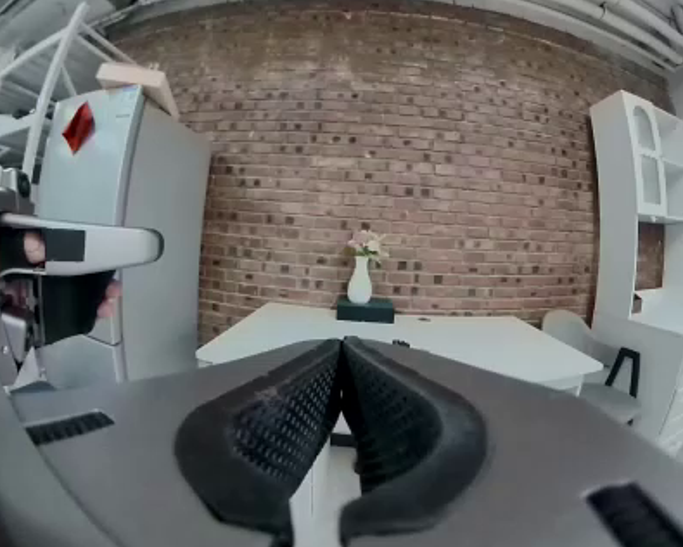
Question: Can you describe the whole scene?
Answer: A black gripper points into a room with a brick wall at the back. A white table in front of the wall holds a vase of pale flowers on a dark box. There is a grey fridge on the left, where a hand is also visible, and a white cabinet and a chair on the right.

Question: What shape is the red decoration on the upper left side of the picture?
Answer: A diamond

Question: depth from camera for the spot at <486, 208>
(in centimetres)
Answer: 119.8 centimeters

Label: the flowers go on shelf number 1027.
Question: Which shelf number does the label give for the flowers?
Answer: Shelf 1027

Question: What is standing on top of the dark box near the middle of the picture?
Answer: A white vase with flowers

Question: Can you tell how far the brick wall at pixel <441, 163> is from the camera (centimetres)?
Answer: 117.7 centimeters

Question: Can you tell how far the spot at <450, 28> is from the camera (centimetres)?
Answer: 104.1 centimeters

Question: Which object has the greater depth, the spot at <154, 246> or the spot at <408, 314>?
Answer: the spot at <408, 314>

